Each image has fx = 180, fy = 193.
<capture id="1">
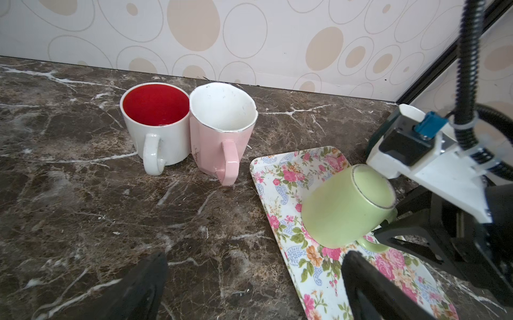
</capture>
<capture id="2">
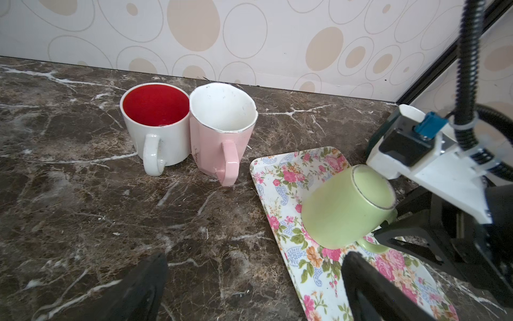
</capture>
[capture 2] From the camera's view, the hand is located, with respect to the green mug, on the left.
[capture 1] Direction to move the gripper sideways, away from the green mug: left.
